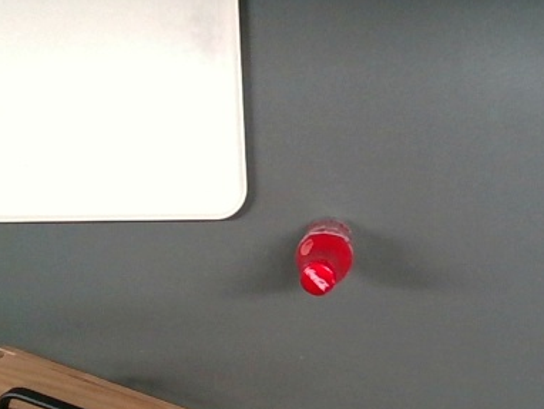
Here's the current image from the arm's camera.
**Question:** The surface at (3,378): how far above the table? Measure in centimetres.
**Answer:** 6.5cm

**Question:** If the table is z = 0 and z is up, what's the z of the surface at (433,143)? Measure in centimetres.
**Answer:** 0.0cm

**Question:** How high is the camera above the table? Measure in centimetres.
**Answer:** 59.9cm

